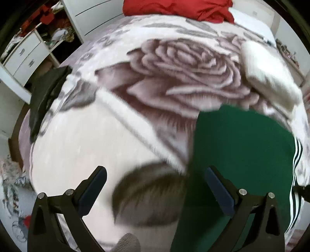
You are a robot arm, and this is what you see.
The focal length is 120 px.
(1) I want to know how far the surface at x=143, y=135 is from the camera. Don't use digits.
Solution: Twenty centimetres
(2) Would you say the rose-patterned blanket at x=174, y=73 is behind the surface at x=187, y=179, depth-wise, from the camera's view?
Solution: Yes
(3) what is distance between the surface at x=154, y=135 and the rose-patterned blanket at x=174, y=73
Don't use digits.
Solution: Eighteen centimetres
(4) please estimate depth for the surface at x=217, y=191
Don't use digits.
Solution: Eight centimetres
(5) Which has the larger distance to the camera, the surface at x=167, y=88 or the surface at x=141, y=165?
Solution: The surface at x=167, y=88
(6) Distance of the surface at x=61, y=97 from camera < 66 centimetres?
Solution: Yes
(7) depth from camera for the surface at x=154, y=135
Don't use digits.
Solution: Twenty centimetres
